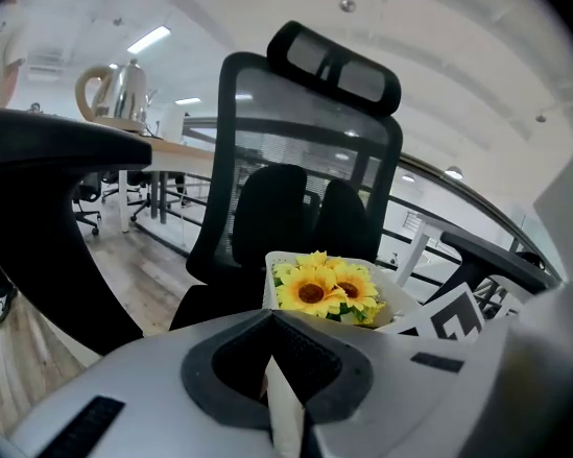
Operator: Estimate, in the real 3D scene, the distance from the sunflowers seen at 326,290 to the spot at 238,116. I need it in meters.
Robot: About 0.352 m, straight-line.
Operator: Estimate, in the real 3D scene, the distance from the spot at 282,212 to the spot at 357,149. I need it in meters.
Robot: About 0.254 m, straight-line.
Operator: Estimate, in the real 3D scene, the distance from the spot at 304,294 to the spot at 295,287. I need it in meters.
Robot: About 0.015 m, straight-line.
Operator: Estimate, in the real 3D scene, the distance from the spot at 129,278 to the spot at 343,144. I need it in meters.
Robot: About 1.279 m, straight-line.
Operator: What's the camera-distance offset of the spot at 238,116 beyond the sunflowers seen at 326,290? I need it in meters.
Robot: Close to 0.062 m.
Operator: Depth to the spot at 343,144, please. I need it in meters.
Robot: It's about 0.350 m away.
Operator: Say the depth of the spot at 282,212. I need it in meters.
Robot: Looks like 0.319 m.
